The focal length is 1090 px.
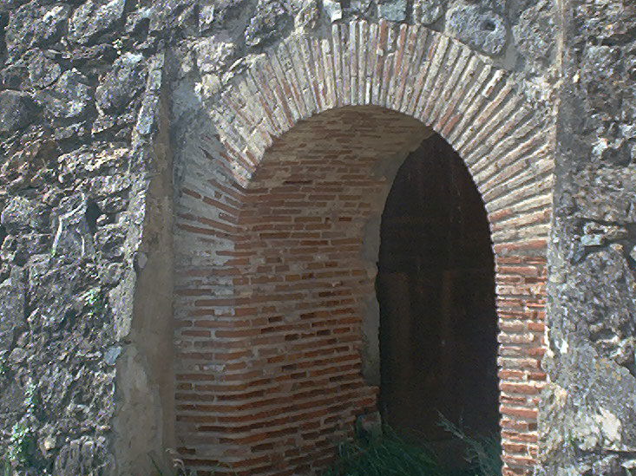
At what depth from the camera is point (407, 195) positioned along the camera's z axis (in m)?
6.34

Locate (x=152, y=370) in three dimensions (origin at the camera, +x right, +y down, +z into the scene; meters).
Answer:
(-0.80, 0.64, 5.36)

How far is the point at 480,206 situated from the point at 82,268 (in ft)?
7.30

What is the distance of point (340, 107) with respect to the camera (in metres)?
4.80

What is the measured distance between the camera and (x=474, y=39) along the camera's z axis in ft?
14.5

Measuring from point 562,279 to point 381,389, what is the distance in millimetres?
2442

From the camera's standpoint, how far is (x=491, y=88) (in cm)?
437

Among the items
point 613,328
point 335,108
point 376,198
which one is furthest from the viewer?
point 376,198

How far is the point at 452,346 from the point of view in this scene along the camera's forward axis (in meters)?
6.18

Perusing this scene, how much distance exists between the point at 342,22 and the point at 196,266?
1.42 meters

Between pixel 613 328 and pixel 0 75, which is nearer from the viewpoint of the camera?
pixel 613 328

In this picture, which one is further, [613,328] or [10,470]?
[10,470]

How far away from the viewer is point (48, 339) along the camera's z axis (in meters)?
5.56

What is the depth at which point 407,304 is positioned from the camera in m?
6.29

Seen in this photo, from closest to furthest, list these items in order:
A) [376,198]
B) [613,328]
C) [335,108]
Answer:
[613,328] < [335,108] < [376,198]

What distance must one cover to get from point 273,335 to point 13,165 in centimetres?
171

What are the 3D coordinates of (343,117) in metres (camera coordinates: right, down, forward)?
(0.12, -0.56, 5.04)

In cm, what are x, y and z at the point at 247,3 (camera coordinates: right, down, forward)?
(-33, -111, 513)

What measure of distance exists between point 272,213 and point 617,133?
198cm

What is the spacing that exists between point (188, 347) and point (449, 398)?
160 cm

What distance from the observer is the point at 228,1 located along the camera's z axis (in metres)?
5.17

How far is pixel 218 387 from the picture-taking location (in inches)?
211

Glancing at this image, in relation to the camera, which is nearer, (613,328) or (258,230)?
(613,328)
